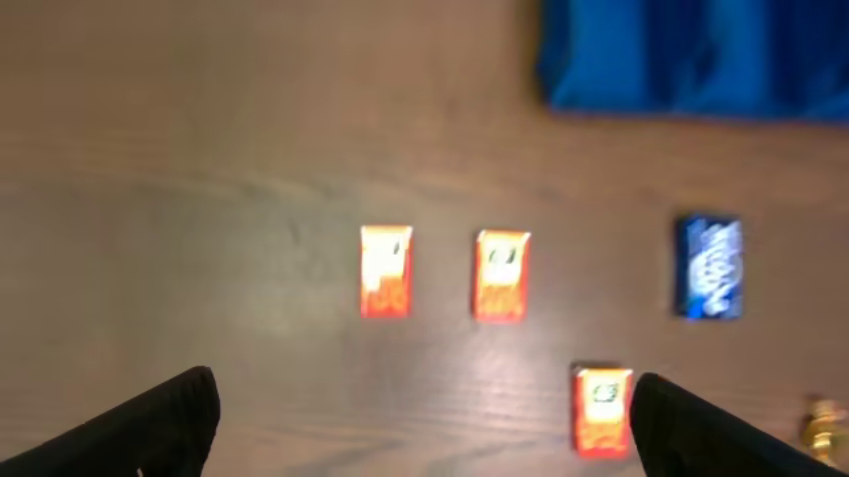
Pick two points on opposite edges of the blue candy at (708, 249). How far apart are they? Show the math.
Physical span: about 7.7 cm
Edges: (708, 212), (708, 318)
Apparent span = 318 - 212 = 106 px
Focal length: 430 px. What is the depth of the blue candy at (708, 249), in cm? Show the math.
Depth = focal length * physical span / apparent span = 430 * 7.7 / 106 = 31.2 cm
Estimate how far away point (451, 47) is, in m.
0.334
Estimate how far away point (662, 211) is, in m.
0.333
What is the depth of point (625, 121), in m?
0.336
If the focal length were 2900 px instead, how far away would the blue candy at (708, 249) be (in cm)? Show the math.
Depth = focal length * physical span / apparent span = 2900 * 7.7 / 106 = 210.7 cm
